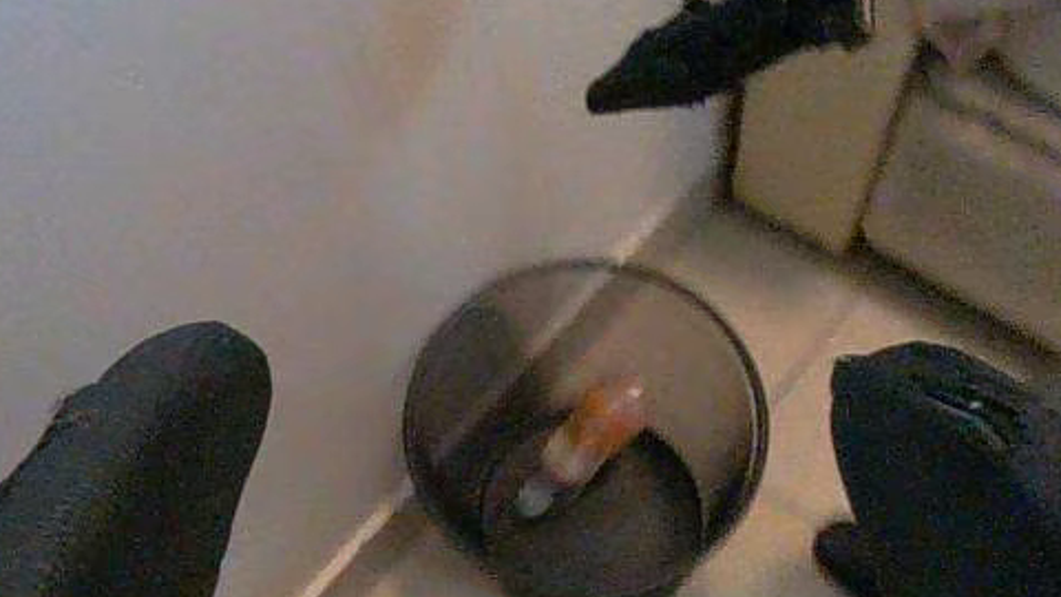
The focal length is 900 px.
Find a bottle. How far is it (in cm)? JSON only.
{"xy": [602, 425], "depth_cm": 81.5}
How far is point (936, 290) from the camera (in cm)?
90.2
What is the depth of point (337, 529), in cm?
72.5
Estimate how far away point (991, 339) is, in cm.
88.0
